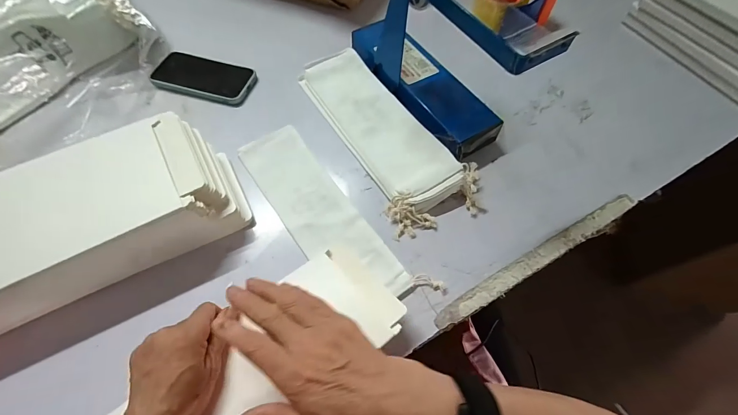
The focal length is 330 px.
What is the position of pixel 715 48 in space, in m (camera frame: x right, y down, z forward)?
(0.596, -0.273, 0.572)

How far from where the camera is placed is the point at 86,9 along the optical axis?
0.496m

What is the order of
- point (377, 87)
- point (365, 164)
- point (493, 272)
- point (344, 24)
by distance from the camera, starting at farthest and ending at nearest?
point (344, 24) > point (377, 87) > point (365, 164) > point (493, 272)

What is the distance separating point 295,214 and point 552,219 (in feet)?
1.110

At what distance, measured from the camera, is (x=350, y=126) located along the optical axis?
50.1 cm

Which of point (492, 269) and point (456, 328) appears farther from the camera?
point (456, 328)

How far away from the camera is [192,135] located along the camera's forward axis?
1.348 ft

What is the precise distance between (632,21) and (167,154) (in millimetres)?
846

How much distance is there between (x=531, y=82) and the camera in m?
0.569

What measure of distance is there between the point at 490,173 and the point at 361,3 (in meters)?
0.439

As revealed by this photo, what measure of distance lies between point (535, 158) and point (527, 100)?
0.131 m

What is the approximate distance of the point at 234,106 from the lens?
1.721 feet

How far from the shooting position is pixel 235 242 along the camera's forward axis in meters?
0.422

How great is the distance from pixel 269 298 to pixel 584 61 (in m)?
0.670

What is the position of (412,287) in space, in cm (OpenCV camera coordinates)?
(5.1, 9.4, 39.3)

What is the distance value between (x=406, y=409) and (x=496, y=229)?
270 millimetres

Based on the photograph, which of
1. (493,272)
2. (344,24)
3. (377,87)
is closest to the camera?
(493,272)

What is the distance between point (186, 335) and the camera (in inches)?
11.08

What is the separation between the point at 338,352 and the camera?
0.812 feet

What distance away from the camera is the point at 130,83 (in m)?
0.527

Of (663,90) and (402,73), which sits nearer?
(402,73)

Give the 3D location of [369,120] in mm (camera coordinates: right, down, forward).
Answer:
(1, -131, 501)
